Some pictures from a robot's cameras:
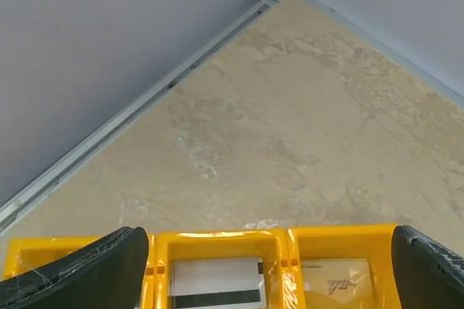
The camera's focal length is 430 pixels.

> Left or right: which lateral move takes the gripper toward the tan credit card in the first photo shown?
right
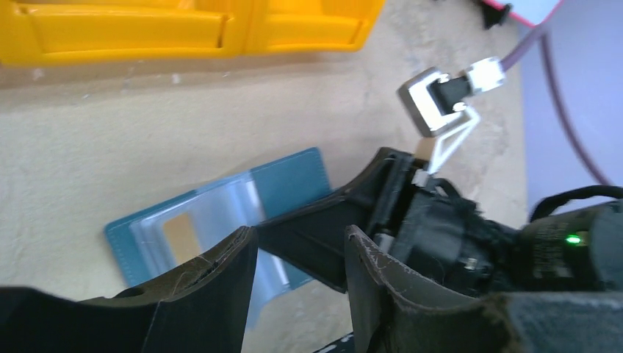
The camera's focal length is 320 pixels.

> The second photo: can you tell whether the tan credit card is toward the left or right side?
left
